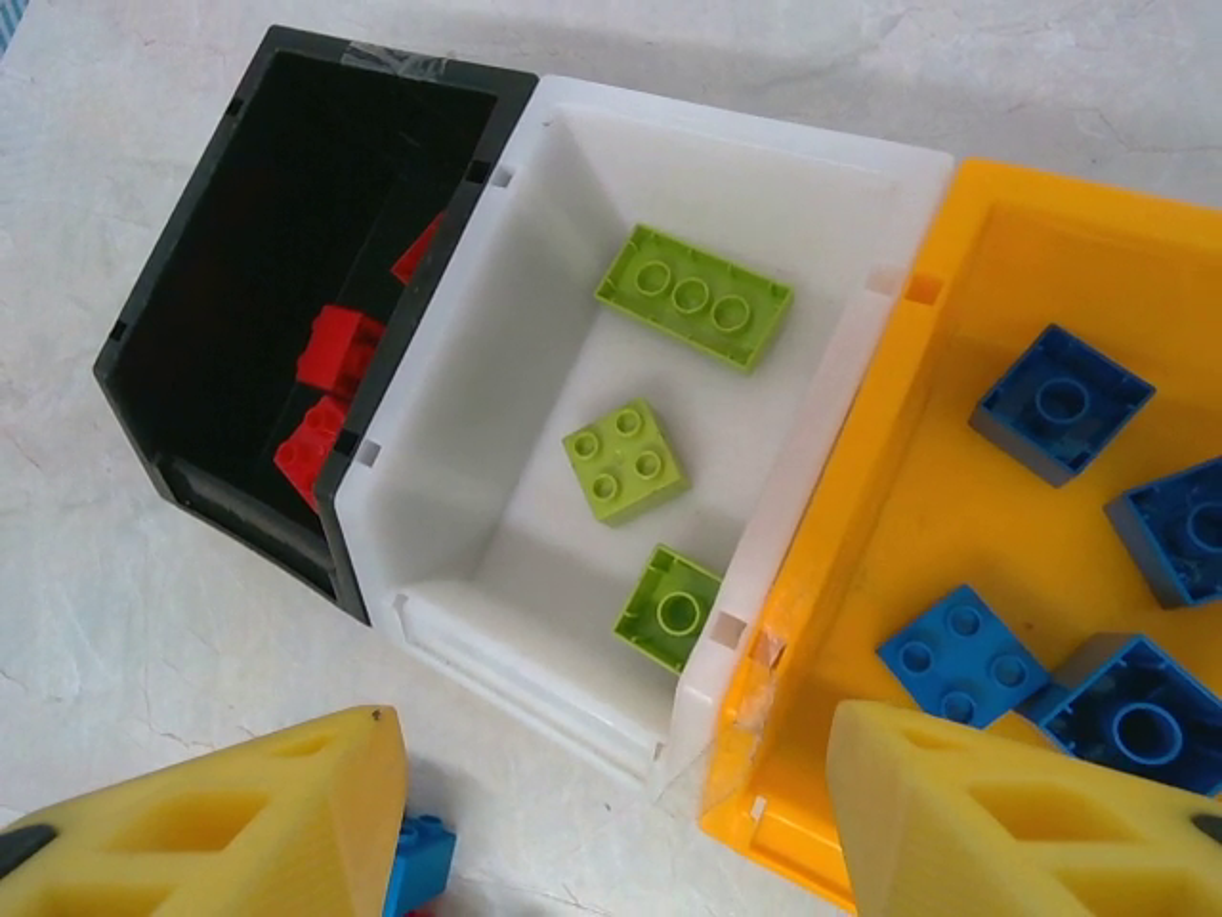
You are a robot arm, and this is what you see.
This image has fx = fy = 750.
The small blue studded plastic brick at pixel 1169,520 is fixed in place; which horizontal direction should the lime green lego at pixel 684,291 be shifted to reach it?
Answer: right
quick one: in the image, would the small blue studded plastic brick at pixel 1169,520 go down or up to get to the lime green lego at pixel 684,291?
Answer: up
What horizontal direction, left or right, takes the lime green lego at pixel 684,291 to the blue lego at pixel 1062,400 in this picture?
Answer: right
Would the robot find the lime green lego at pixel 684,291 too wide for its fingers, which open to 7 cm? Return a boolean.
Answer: False
